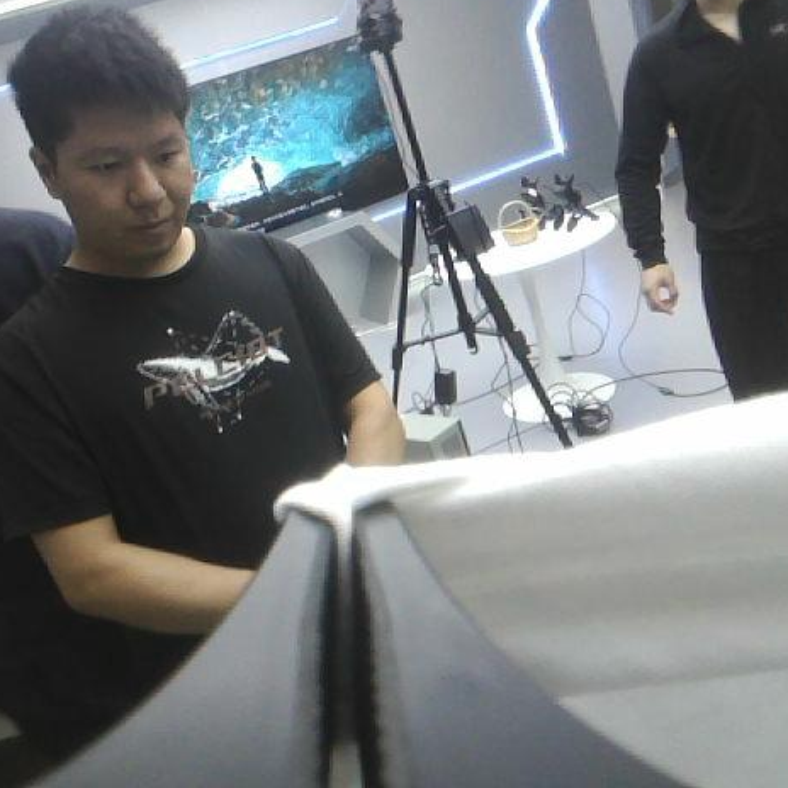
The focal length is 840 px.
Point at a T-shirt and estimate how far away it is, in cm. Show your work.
Position in the image: (163, 405)
Edges: (157, 547), (200, 228)
Apparent size = √((200 − 157)² + (547 − 228)²) = 322 px
Actual size ≈ 33.5 cm
Depth = focal length × actual size ÷ apparent size = 840 × 33.5 ÷ 322 = 87.4 cm
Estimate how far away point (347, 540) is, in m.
0.105
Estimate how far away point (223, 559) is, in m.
0.861
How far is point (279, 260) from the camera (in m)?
0.960
